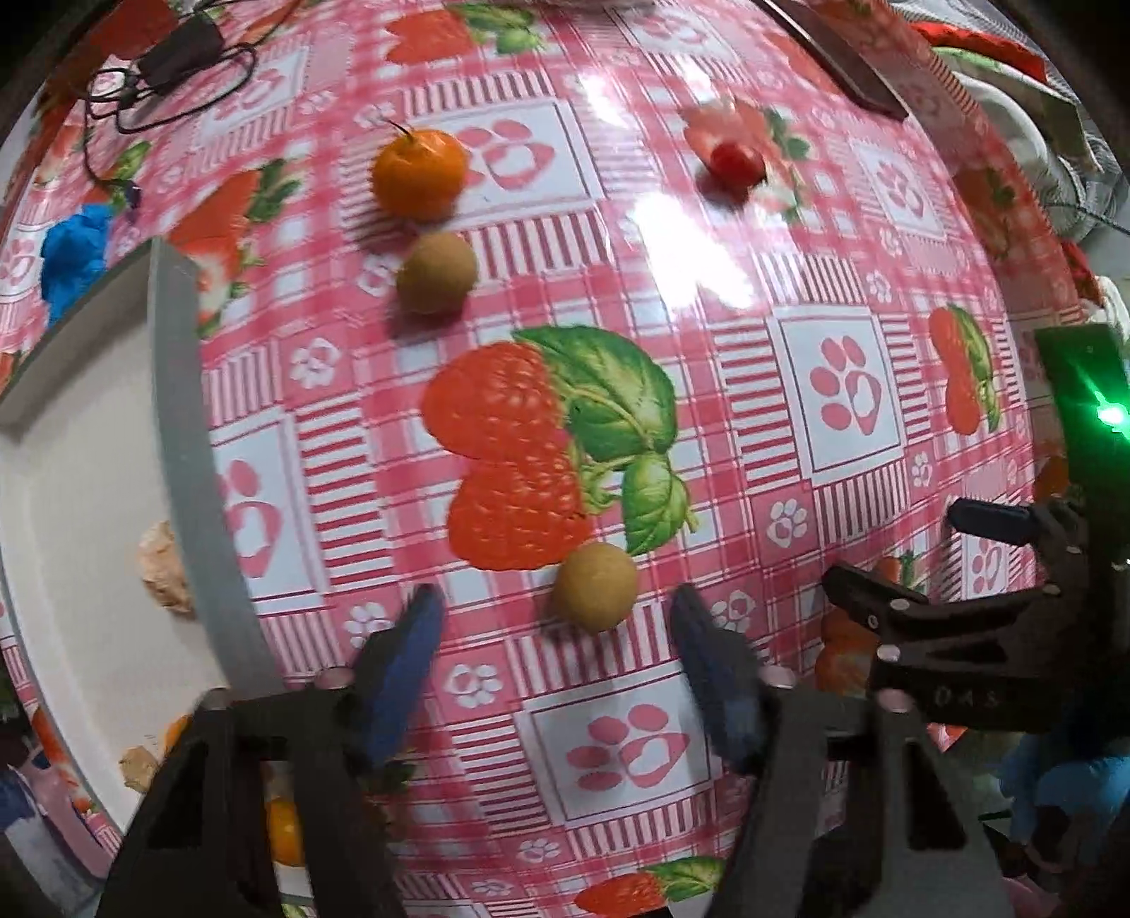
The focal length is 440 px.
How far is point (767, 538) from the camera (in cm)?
14.7
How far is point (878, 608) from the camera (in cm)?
11.3
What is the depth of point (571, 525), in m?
0.141
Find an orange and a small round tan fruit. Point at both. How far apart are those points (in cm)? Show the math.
Orange: at (417, 176), depth ≈ 11.0 cm
Small round tan fruit: at (594, 594), depth ≈ 12.1 cm
Offset in the image plane ≈ 14.2 cm
Depth offset = 12.1 − 11.0 = 1.1 cm
Total distance = √(offset in the image plane² + depth offset²) = √(14.2² + 1.1²) = 14.2 cm
